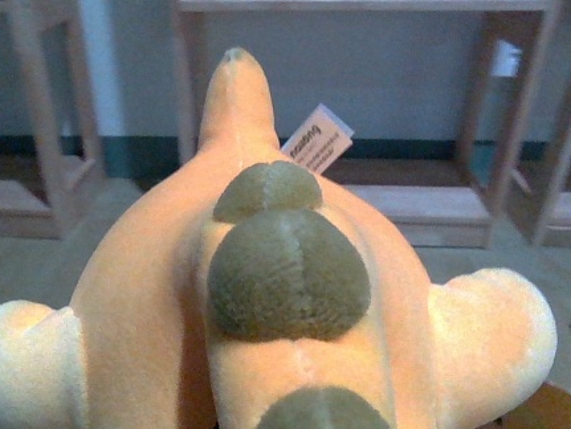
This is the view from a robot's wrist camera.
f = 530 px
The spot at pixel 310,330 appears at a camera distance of 0.071m.
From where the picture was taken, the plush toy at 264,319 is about 0.070m away.
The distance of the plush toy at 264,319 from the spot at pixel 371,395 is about 0.018m.
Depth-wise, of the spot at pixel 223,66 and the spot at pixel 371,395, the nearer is the spot at pixel 371,395.
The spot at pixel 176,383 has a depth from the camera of 0.111m.
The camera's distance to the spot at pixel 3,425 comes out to 0.130m.
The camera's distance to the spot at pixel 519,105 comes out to 1.023m.
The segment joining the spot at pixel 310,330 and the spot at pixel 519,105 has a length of 1.065m.
